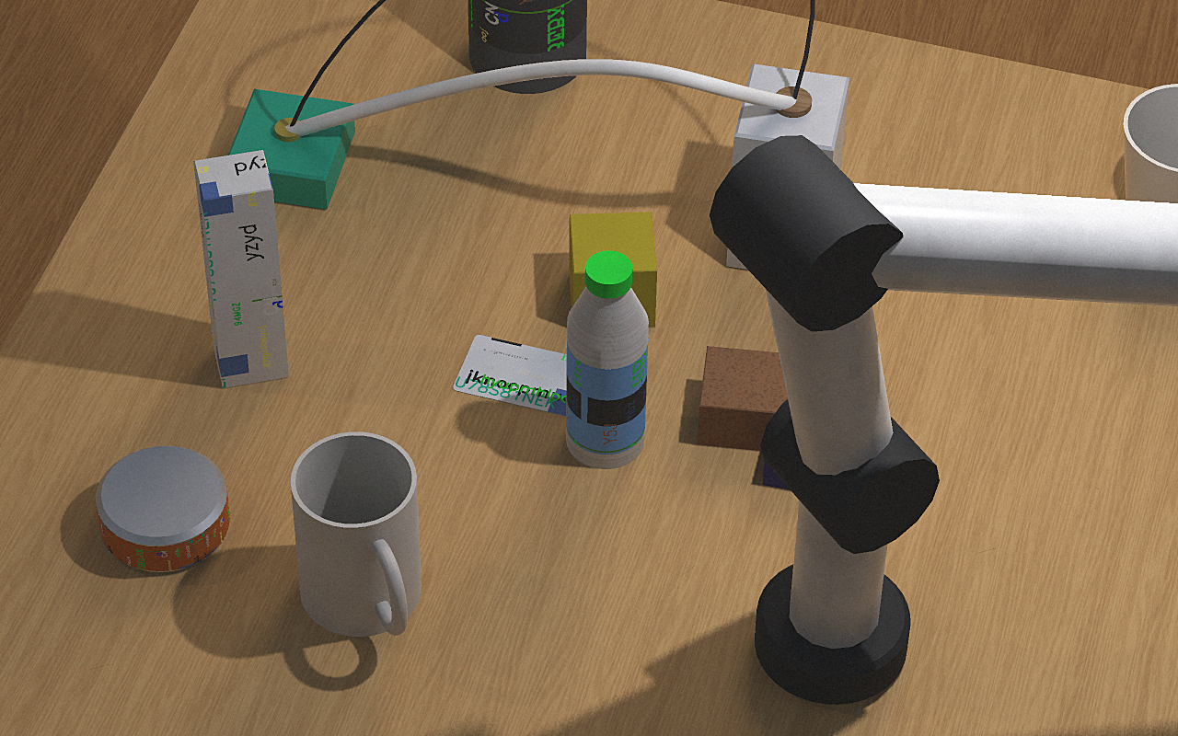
Measured in 3D, the distance from the bottle at pixel (606, 366) to the card at pixel (514, 374) is 0.5 feet.
The Euclidean distance from the mug at pixel (358, 557) to pixel (808, 261) measures 1.4 feet.
Measured in 3D, the distance from pixel (240, 256) to pixel (611, 224) is 0.9 feet.
The box at pixel (242, 268) appears at a camera distance of 7.2 feet.
Pixel (665, 339) and the box at pixel (242, 268) are 1.0 feet apart.
